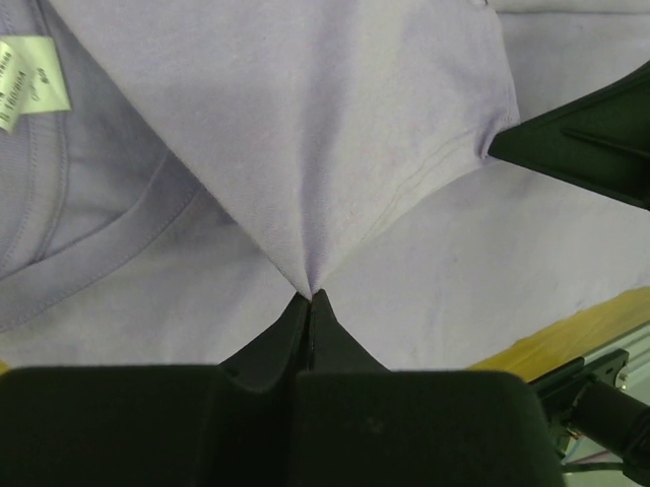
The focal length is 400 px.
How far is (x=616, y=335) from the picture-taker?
1.562 ft

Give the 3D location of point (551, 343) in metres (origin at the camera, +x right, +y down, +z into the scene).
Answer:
(0.226, 0.096, 0.397)

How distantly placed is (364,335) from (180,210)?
14.0cm

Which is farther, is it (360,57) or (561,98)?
(561,98)

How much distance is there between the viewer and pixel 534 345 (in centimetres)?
38.0

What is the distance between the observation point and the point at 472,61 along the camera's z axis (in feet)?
0.762

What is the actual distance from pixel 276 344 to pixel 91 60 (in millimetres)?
132

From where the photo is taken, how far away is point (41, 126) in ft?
0.466

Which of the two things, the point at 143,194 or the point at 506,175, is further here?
the point at 506,175

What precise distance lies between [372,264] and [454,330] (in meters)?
0.108

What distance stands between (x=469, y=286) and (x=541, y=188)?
10.0 cm

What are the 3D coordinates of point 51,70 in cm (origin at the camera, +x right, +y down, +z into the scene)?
(-9.9, -6.4, 14.0)

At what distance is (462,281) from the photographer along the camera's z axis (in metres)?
0.295

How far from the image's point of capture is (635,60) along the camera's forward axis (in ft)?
1.087

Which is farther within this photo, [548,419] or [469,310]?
[548,419]

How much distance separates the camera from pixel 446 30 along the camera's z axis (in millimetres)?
217

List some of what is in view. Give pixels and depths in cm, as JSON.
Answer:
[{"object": "neck label", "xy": [25, 76], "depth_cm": 13.5}]

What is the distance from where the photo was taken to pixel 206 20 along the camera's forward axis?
6.09 inches
